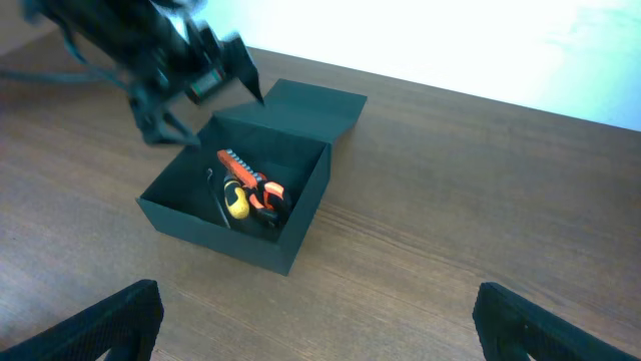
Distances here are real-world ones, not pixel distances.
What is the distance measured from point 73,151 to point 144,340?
0.63 metres

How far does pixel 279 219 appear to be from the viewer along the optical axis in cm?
47.5

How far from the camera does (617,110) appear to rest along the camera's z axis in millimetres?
604

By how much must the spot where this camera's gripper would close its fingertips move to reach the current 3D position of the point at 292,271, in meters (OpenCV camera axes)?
(-0.032, 0.087, 0.336)

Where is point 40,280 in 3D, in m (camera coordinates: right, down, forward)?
(-0.363, 0.132, 0.422)

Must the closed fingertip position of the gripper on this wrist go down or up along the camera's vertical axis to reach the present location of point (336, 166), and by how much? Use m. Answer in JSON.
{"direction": "up", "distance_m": 0.056}

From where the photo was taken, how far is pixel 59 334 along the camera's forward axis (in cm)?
6.3

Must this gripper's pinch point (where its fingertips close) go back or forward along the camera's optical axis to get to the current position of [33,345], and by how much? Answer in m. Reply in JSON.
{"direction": "back", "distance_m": 0.036}

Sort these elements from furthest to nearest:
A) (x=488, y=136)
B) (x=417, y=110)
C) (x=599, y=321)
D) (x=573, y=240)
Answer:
1. (x=417, y=110)
2. (x=488, y=136)
3. (x=573, y=240)
4. (x=599, y=321)

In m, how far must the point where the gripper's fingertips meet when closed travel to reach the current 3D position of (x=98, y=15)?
0.26

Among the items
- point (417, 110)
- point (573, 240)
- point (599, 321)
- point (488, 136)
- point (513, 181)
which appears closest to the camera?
point (599, 321)

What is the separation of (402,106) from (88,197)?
58.4 cm

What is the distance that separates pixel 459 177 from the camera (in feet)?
1.76

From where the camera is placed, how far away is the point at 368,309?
397mm

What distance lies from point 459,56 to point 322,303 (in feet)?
1.78

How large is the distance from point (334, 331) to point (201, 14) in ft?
2.63

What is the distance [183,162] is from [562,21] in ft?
2.16

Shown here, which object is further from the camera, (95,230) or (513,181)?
(513,181)

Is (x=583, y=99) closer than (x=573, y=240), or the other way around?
(x=573, y=240)

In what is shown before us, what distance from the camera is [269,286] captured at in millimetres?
417

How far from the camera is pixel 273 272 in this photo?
0.43 meters

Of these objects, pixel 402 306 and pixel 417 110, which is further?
pixel 417 110

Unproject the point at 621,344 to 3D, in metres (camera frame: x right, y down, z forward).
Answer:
(0.349, 0.189, 0.371)

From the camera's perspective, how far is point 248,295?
409 mm

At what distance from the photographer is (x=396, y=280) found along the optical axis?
422mm

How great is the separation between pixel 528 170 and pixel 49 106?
3.051ft

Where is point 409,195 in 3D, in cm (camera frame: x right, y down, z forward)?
(14.5, 2.5, 51.3)
